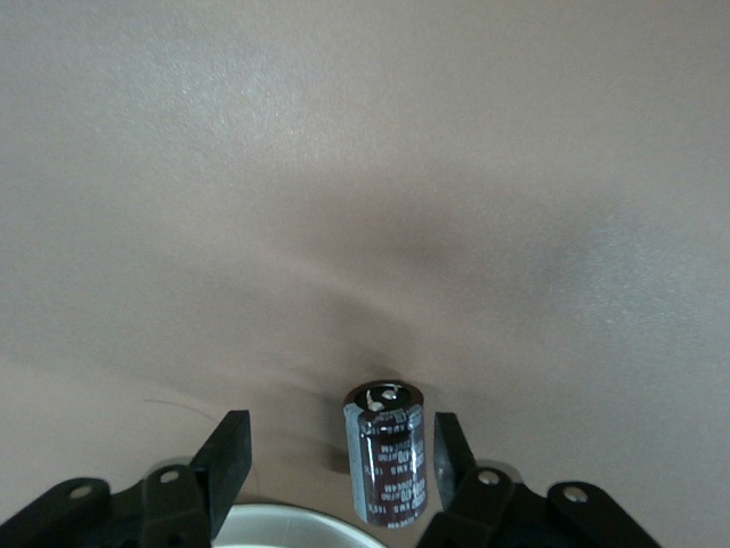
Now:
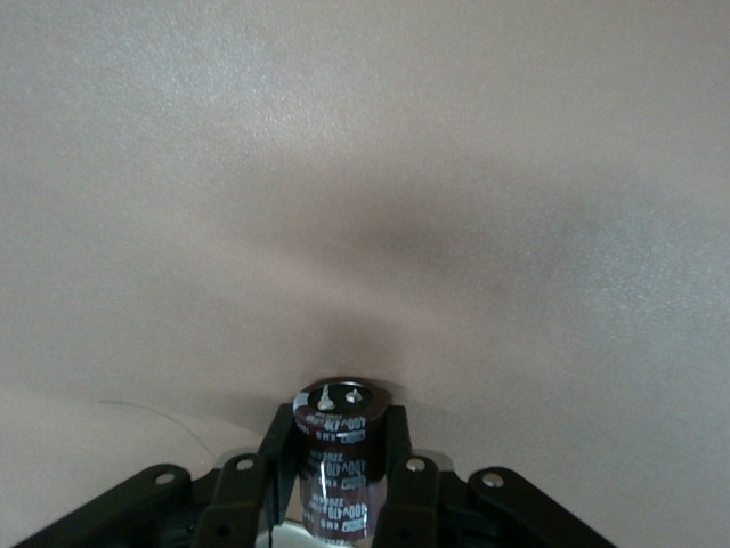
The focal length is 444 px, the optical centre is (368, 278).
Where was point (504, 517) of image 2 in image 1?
on the gripper
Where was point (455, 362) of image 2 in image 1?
[462, 368]
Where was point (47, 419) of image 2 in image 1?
[97, 415]
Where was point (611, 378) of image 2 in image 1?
[599, 383]
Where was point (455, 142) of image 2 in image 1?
[464, 177]
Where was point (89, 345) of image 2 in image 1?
[138, 349]
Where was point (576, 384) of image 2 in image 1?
[568, 388]
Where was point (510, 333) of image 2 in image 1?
[510, 343]
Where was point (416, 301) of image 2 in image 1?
[428, 314]
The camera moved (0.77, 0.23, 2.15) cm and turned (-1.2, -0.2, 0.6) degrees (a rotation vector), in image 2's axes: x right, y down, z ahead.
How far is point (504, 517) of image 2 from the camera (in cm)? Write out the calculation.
Same point in image 1: it moves with the camera, so can't triangulate
Estimated depth ≈ 9.8 cm
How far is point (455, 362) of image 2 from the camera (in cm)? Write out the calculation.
Same point in image 1: (462, 368)
Lens distortion: small
Without the rotation = (462, 368) rotated by (1.2, 0.2, -0.6) degrees = (464, 357)
Parallax in x = 464 - 455 = 9 px, too small to triangulate
Estimated depth ≈ 15.7 cm
